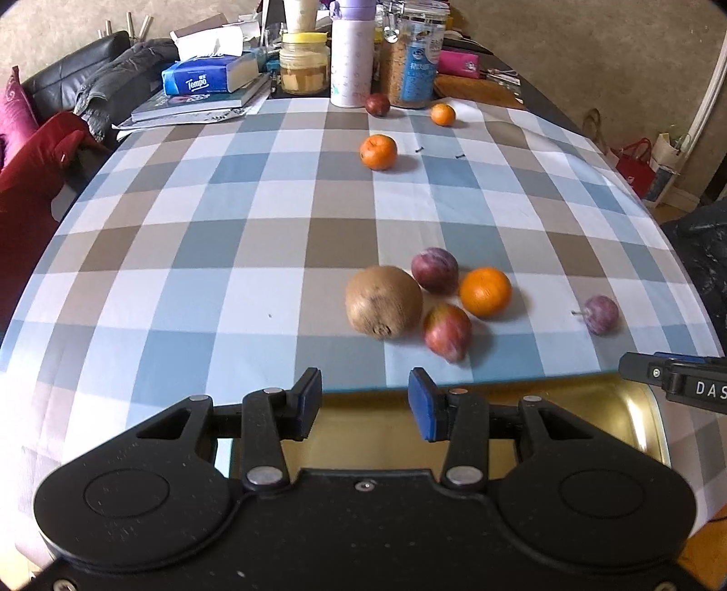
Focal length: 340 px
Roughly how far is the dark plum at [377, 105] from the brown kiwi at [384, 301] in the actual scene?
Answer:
Approx. 360 mm.
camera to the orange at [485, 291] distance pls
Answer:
Approx. 241 mm.
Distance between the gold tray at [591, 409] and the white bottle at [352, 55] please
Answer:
Approx. 517 mm.
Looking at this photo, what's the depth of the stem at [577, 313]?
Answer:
Approx. 272 mm.
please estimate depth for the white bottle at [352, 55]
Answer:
Approx. 402 mm.
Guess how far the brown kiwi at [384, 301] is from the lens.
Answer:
Approx. 214 mm.
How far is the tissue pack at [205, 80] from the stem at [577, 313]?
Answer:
Approx. 636 mm.
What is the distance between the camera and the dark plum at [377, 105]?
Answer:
Approx. 438 mm.
